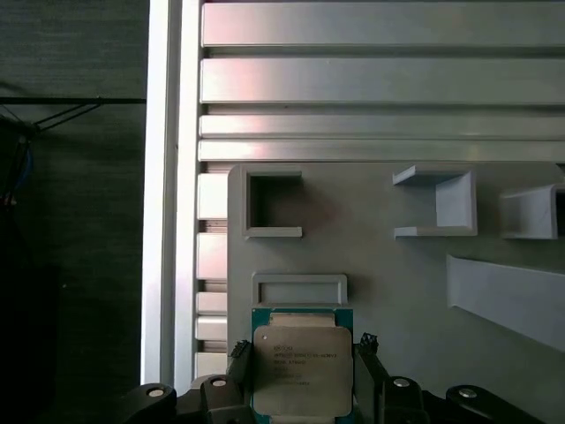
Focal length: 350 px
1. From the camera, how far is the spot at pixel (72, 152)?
about 111.5 cm
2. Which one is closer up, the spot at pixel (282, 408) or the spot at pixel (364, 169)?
the spot at pixel (282, 408)
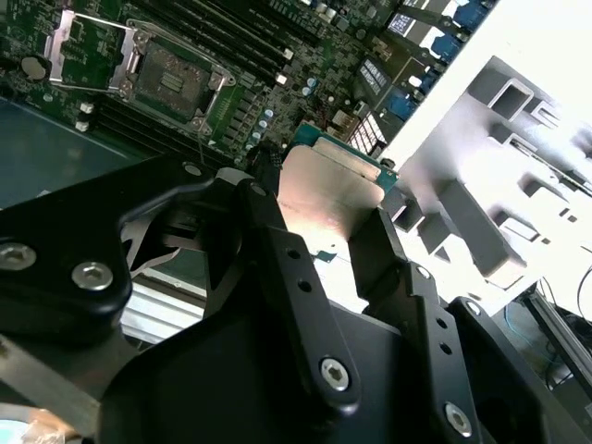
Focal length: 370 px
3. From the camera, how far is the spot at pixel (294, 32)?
about 31.6 cm
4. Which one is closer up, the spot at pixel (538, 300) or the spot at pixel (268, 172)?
the spot at pixel (268, 172)
